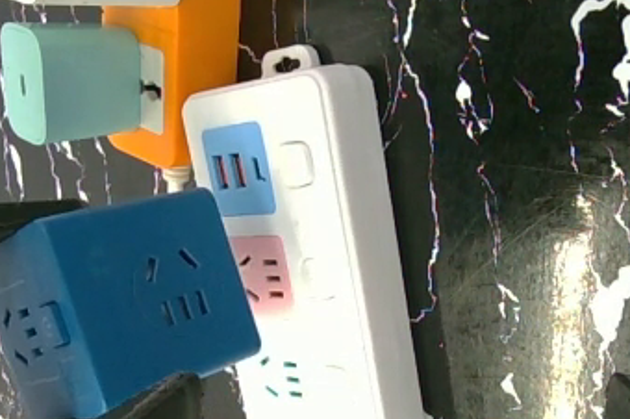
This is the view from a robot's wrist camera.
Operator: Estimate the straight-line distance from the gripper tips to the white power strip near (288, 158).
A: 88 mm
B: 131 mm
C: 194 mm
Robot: B
